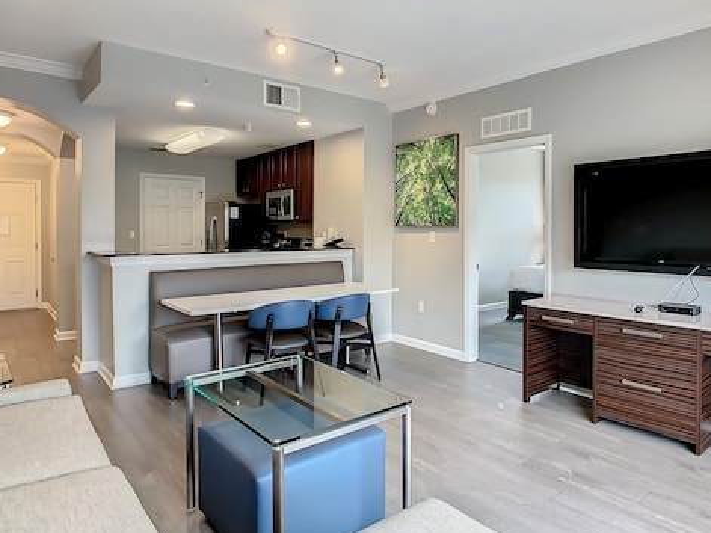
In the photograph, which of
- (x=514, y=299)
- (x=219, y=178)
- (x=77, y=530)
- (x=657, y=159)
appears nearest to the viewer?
(x=77, y=530)

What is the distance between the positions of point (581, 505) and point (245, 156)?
6.91m

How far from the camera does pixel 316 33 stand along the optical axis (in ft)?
11.6

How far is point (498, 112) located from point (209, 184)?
537cm

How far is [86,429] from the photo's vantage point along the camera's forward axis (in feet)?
7.00

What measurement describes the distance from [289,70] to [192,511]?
11.5 feet

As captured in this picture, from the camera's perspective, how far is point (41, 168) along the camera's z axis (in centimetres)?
847

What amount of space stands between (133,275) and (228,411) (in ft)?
8.90

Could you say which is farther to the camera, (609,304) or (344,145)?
(344,145)

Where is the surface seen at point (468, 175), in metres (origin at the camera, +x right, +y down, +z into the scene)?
(1.12, -0.89, 4.78)

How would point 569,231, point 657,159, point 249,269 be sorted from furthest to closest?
point 249,269 → point 569,231 → point 657,159

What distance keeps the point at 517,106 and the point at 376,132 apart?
1670mm

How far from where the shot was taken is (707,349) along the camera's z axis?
275 cm

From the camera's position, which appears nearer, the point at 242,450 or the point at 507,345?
the point at 242,450

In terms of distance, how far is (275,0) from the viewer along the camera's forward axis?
3.04m

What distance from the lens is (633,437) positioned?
10.2ft

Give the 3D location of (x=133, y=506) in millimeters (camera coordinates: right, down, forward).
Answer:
(-644, 700, 1522)

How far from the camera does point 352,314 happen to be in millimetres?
4156

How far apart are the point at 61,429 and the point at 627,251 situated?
3.49 m

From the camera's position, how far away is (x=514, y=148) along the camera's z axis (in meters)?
4.42

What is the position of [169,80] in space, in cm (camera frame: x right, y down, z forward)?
(-147, -149, 404)

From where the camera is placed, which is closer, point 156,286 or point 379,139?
point 156,286

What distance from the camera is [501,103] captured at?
14.5ft
